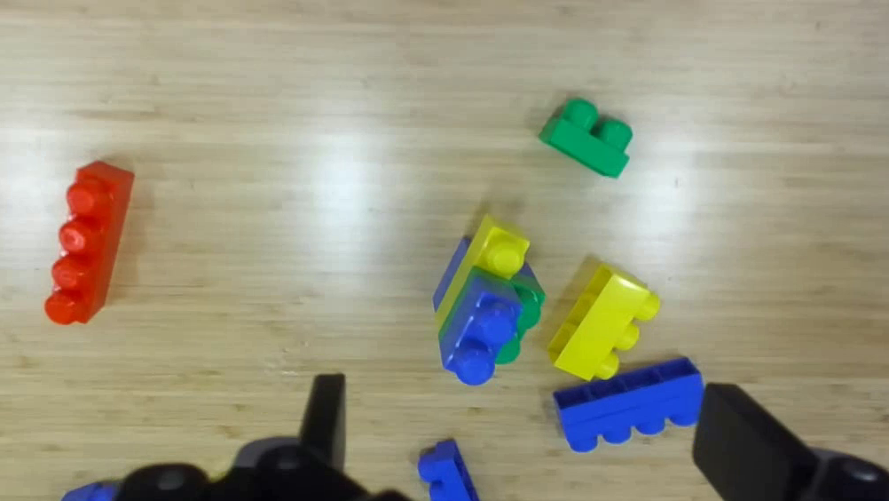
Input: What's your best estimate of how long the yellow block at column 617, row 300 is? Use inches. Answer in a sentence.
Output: The true length of the yellow block at column 617, row 300, not its pixel size, is 3.8in.
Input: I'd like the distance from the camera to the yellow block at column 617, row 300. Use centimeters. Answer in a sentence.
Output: The yellow block at column 617, row 300 appears at a camera distance of 54.0cm.
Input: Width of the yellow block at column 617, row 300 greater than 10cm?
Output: nope
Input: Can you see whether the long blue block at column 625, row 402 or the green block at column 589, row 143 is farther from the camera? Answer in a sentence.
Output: Of the long blue block at column 625, row 402 and the green block at column 589, row 143, the camera is farther from the long blue block.
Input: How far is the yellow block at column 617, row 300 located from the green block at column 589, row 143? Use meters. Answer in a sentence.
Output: The estimated distance from the green block at column 589, row 143 to the yellow block at column 617, row 300 is 0.133m.
